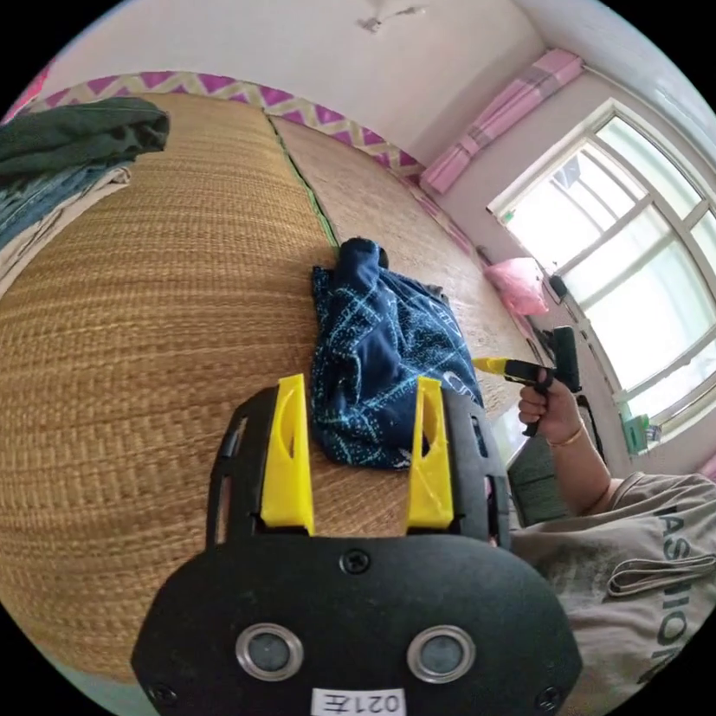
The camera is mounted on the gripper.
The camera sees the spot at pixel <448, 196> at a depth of 245.4 centimetres.
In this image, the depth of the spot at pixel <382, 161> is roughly 234.6 centimetres.
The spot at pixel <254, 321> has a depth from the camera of 33.5 centimetres.
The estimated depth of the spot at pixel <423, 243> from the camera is 108.4 centimetres.
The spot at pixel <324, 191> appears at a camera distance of 78.1 centimetres.
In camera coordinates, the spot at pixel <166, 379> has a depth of 22.8 centimetres.
